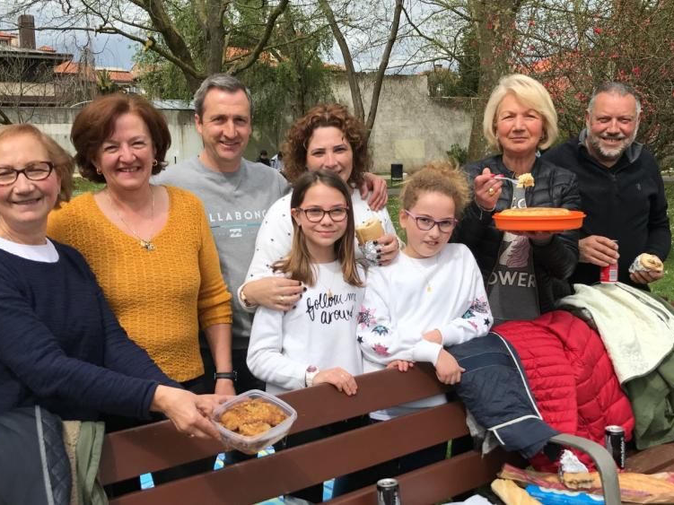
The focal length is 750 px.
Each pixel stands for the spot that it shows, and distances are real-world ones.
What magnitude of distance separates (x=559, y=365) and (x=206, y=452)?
5.31 ft

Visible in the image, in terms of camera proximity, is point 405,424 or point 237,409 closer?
point 237,409

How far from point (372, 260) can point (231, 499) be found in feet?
3.68

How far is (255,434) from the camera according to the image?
205 cm

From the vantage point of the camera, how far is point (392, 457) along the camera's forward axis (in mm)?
2875

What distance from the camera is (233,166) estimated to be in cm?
338

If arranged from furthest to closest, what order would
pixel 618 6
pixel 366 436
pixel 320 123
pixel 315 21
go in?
pixel 315 21 > pixel 618 6 > pixel 320 123 > pixel 366 436

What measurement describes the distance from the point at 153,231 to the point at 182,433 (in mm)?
800

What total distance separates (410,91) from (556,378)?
118 ft

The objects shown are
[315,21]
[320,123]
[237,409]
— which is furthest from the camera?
[315,21]

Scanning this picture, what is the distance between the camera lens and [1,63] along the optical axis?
2758 cm

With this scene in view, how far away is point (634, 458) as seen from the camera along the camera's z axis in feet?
11.2

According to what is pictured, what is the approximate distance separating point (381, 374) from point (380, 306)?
29cm

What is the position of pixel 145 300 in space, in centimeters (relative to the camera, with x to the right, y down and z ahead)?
(-67, 17, 265)

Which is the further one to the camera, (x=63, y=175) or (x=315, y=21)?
(x=315, y=21)

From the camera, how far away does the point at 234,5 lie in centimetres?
1686

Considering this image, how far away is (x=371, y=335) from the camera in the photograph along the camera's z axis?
2.96 metres

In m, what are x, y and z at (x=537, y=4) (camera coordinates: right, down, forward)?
(2.92, -3.62, 11.01)

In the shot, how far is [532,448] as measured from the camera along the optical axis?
112 inches

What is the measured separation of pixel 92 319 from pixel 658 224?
3.41 meters

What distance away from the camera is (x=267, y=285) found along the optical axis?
9.33 feet

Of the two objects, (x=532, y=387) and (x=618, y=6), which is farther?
(x=618, y=6)

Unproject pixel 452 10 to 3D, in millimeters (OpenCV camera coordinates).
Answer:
(2560, -5359, 16655)
